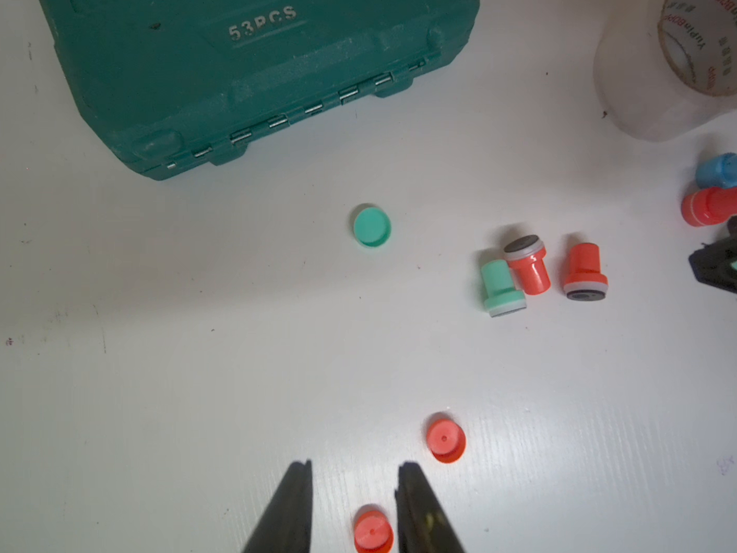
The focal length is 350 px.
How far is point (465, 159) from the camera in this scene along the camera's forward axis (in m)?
0.263

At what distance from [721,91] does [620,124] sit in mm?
61

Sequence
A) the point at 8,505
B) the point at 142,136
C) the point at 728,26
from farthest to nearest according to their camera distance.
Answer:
the point at 728,26, the point at 8,505, the point at 142,136

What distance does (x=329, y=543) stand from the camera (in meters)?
0.231

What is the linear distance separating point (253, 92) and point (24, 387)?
0.747ft

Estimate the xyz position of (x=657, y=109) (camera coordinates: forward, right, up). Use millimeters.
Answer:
(255, 203, 110)

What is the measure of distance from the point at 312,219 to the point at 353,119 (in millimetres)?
75

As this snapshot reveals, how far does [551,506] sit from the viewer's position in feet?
0.826

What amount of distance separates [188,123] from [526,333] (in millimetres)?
255

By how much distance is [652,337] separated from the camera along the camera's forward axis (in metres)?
0.271

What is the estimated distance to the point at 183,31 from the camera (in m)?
0.191

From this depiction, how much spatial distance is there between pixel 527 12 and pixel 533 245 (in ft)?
0.579

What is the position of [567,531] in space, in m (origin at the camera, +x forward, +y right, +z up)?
(0.252, 0.142, -0.171)

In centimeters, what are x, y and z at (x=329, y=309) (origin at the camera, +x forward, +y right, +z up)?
(24.2, -2.7, -2.2)

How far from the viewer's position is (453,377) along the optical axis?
0.250 m

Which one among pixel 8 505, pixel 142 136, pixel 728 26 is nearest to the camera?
pixel 142 136

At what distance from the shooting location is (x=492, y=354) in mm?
255

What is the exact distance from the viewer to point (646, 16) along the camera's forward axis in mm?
241

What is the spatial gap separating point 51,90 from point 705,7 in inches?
18.23

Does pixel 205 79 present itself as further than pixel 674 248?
No

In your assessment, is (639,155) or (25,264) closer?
(25,264)

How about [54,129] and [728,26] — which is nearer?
[54,129]

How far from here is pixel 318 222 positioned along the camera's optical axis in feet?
0.806
